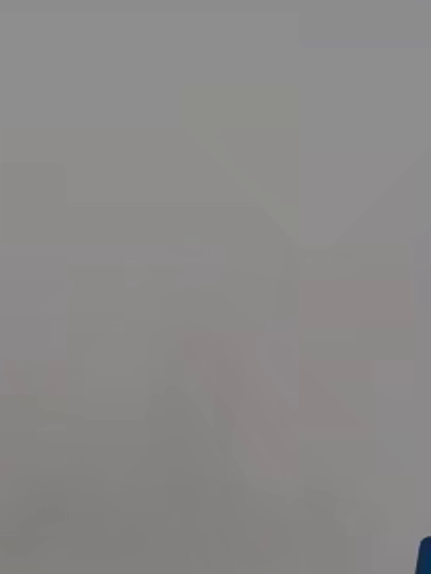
Input: How far from point [283, 125] is point [181, 227]?
A. 5.2 centimeters B. 10.3 centimeters
Output: A
Input: Estimate the distance that separates point [218, 518] and point [426, 495].
A. 16.5 centimeters B. 4.9 centimeters C. 30.3 centimeters D. 9.0 centimeters
Output: D
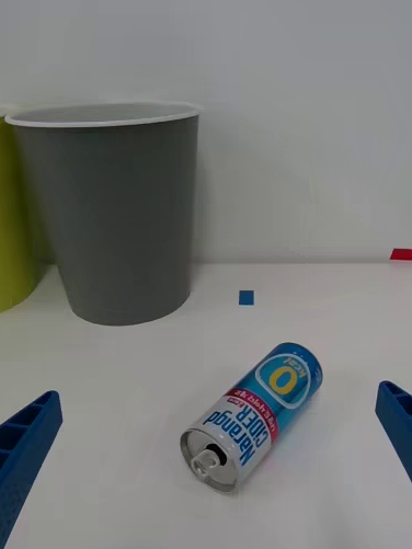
Input: How far from point [182, 392] is point [100, 226]?
A. 34.6 centimeters B. 18.6 centimeters
Output: B
Input: Estimate the distance that separates point [149, 35] and point [224, 248].
A. 29.9 centimeters B. 16.9 centimeters C. 5.4 centimeters D. 9.5 centimeters
Output: A
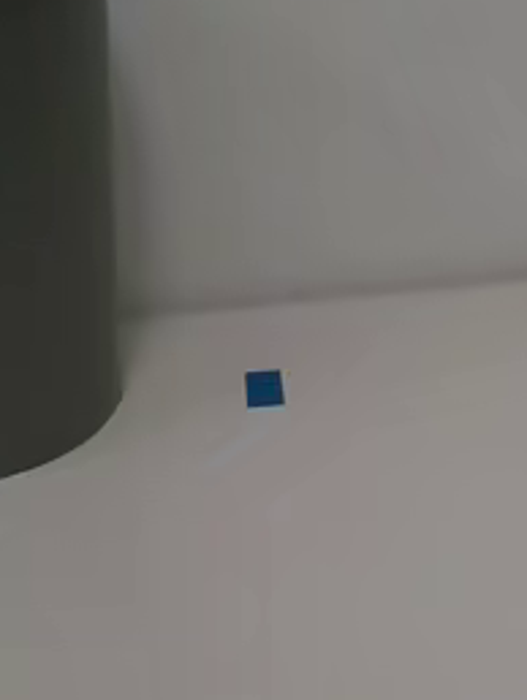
Input: How far from point [278, 123] is point [438, 530]?
A. 15.3 centimeters B. 48.3 centimeters C. 27.1 centimeters D. 86.0 centimeters
Output: C
Input: Estimate the distance that separates point [319, 42] and point [129, 310].
A. 81.6 centimeters B. 39.8 centimeters C. 19.4 centimeters D. 167.5 centimeters
Output: C
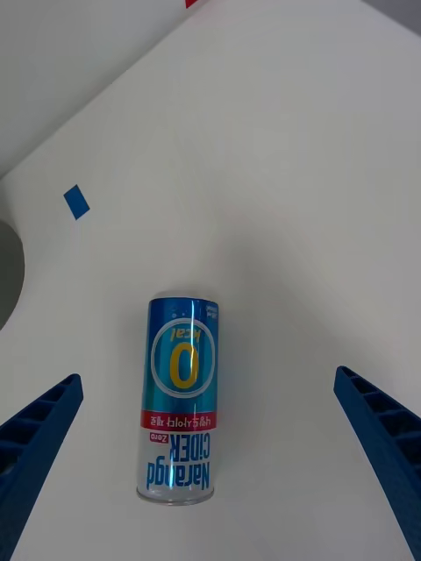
Input: How far from point [114, 74] is point [376, 87]?
A. 28.0 centimeters B. 54.3 centimeters
Output: A
Input: Estimate the distance that separates point [14, 71] and point [288, 514].
A. 45.0 centimeters B. 15.1 centimeters C. 8.8 centimeters D. 26.1 centimeters
Output: A
